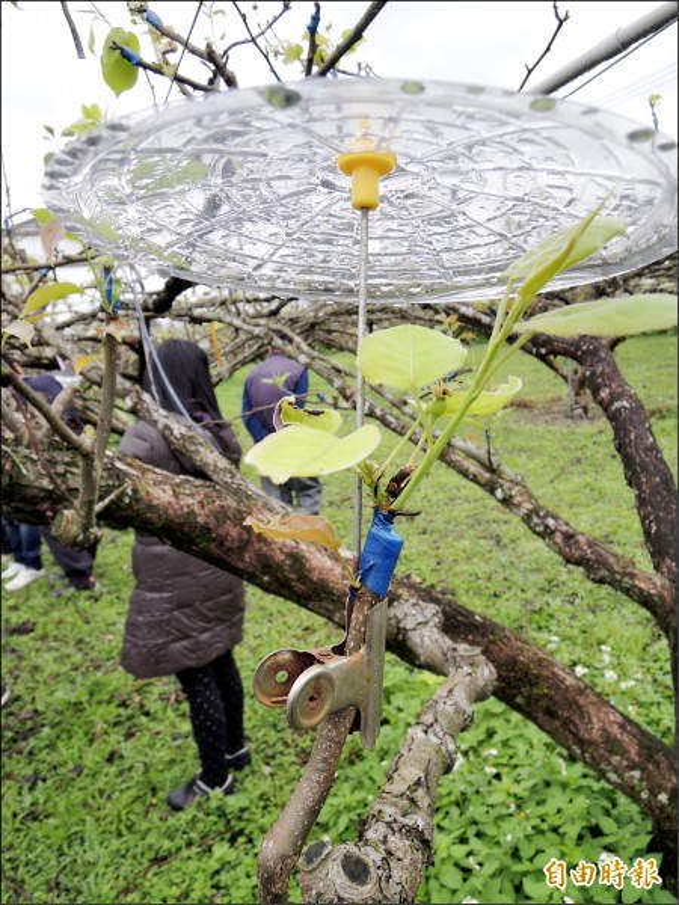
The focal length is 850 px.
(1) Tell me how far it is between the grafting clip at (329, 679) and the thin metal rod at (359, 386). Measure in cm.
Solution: around 12.8 cm
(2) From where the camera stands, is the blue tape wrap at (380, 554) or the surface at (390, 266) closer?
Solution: the blue tape wrap at (380, 554)
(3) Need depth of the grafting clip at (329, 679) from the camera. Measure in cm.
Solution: around 35.7 cm
